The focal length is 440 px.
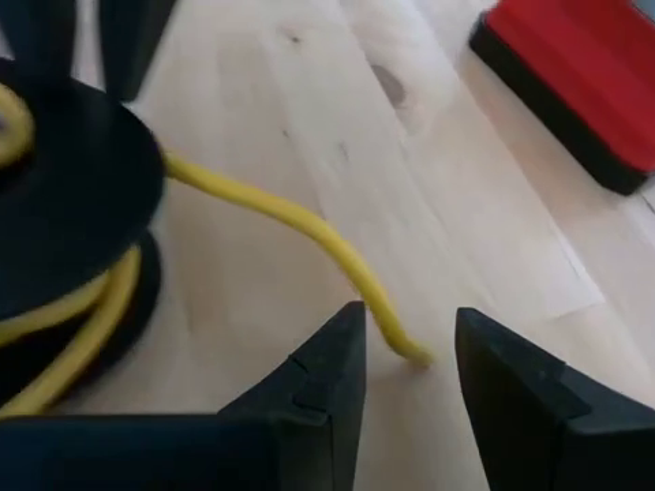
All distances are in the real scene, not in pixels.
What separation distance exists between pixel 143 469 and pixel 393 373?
8.3 cm

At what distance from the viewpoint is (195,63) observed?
0.160 metres

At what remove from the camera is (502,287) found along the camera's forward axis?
136 millimetres

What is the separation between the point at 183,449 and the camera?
3.6 cm

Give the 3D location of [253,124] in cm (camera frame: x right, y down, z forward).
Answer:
(-2.4, -4.0, 15.0)

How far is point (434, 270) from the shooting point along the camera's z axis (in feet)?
0.439

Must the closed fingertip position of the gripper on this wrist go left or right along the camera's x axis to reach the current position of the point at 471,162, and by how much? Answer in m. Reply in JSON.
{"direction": "right", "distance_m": 0.034}

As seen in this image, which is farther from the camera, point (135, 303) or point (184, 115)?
point (184, 115)

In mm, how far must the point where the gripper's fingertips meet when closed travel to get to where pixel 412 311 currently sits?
17

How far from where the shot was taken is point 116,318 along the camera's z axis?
97mm

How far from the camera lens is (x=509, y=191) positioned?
0.162 m

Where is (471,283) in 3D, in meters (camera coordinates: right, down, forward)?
(0.045, 0.012, 0.134)

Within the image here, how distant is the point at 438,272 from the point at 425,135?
6.1cm

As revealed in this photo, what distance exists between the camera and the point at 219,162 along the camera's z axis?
0.138 meters

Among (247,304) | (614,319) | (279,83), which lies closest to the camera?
(247,304)

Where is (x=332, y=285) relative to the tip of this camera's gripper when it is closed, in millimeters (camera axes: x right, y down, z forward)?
(-20, -8, 16)

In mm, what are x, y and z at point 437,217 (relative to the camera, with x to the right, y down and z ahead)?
(37, -9, 146)

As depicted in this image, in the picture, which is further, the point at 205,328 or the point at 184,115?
the point at 184,115

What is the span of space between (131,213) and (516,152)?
15.0cm

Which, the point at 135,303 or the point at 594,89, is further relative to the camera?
the point at 594,89

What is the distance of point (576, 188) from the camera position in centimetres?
17.3

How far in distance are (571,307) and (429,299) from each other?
5.2 cm

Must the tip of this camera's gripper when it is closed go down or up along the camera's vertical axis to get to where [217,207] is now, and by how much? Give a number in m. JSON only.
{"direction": "up", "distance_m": 0.030}

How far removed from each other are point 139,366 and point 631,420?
94mm

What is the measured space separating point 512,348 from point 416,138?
107 millimetres

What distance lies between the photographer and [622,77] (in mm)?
164

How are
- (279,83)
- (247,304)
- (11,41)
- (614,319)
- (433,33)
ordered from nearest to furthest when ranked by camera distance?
1. (11,41)
2. (247,304)
3. (614,319)
4. (279,83)
5. (433,33)
